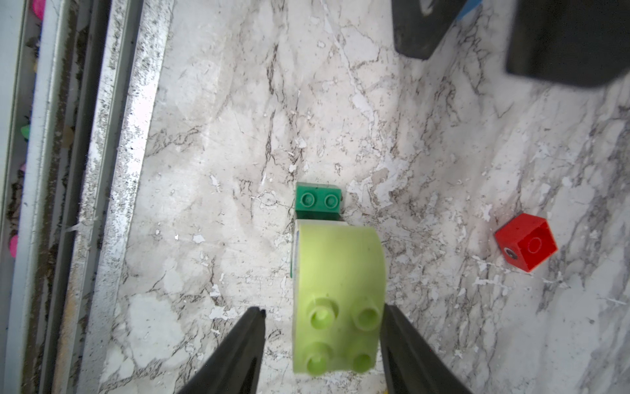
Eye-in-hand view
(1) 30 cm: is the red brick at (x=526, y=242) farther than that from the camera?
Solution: no
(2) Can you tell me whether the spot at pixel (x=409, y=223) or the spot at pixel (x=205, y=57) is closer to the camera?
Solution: the spot at pixel (x=205, y=57)
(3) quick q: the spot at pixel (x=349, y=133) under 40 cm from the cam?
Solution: yes
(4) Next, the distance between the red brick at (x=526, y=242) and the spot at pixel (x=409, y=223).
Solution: 9.5 cm
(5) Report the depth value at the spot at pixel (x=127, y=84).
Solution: 15.9 cm
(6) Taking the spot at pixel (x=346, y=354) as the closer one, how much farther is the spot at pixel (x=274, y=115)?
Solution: 8.0 cm
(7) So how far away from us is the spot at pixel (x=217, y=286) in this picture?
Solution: 17.3 cm
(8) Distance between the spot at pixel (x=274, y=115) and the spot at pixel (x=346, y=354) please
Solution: 13.9 cm
